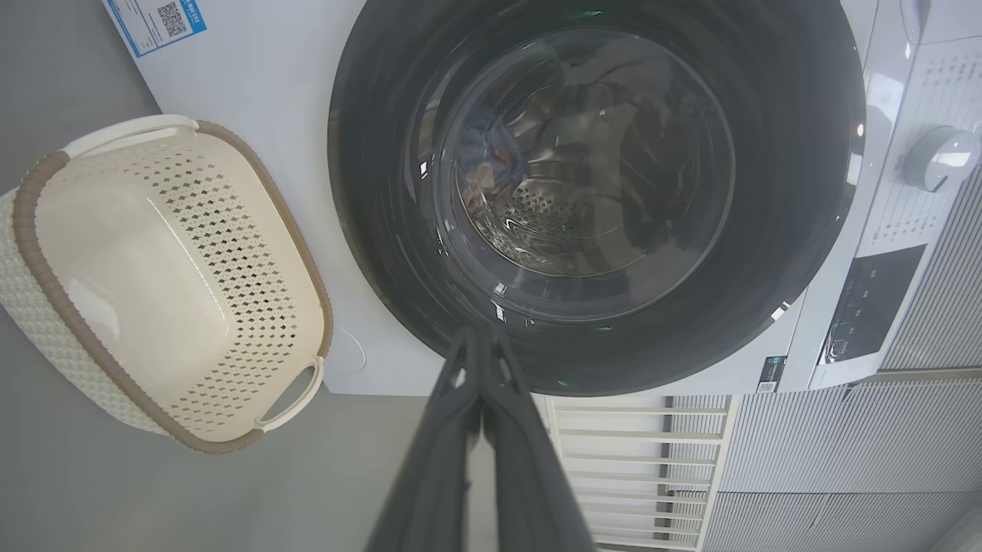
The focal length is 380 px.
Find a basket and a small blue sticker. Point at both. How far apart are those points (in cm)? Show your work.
Basket: pixel (165, 297), depth ≈ 42.1 cm
Small blue sticker: pixel (158, 21), depth ≈ 35.4 cm
Difference across the image ≈ 28.1 cm
Depth difference = 42.1 - 35.4 = 6.7 cm
Straight-line distance = √(difference across the image² + depth difference²) = √(28.1² + 6.7²) = 28.9 cm
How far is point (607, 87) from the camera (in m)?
0.337
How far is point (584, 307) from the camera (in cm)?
43.5
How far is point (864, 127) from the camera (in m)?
0.254
